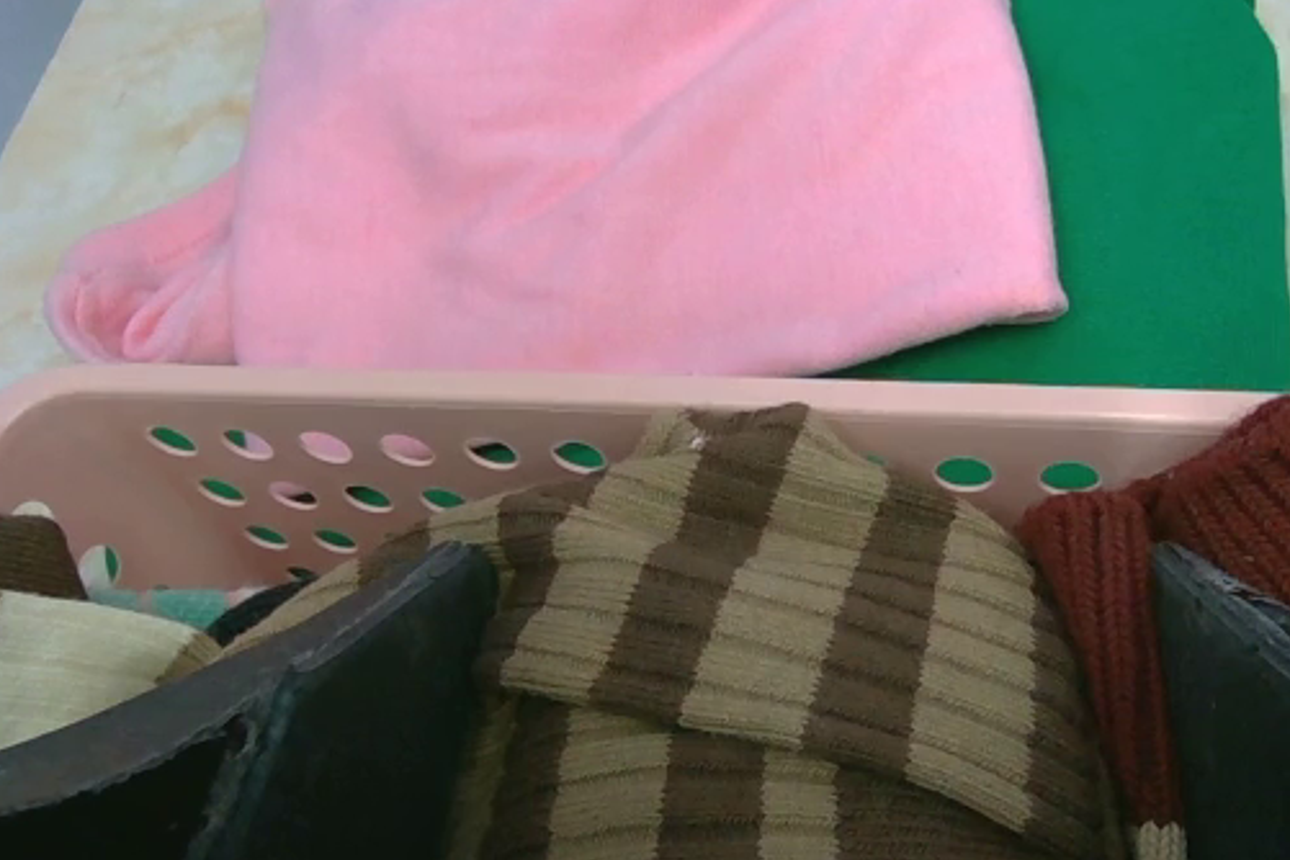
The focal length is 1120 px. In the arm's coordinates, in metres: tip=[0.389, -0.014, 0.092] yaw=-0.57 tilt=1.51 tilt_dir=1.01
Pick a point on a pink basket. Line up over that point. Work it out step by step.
Pink basket: pixel (220, 480)
Spot straight below the gripper: (803, 574)
Error right in the picture: about -0.107 m
Error up in the picture: about 0.036 m
Picture right, in the arm's axes = (cos(yaw), sin(yaw)) = (cos(-0.57), sin(-0.57)) = (0.842, -0.540)
Picture up, in the arm's axes = (-sin(yaw), cos(yaw)) = (0.540, 0.842)
Move = error right * picture right + error up * picture up = -0.107 * (0.842, -0.540) + 0.036 * (0.540, 0.842) = (-0.071, 0.088) m
Target = tip + move = (0.389, -0.014) + (-0.071, 0.088) = (0.318, 0.074) m
Length of the move = sqrt((-0.071)^2 + 0.088^2) = 0.113 m
Lined up before moving (within 0.02 m)? 0.113 >= 0.02, so no
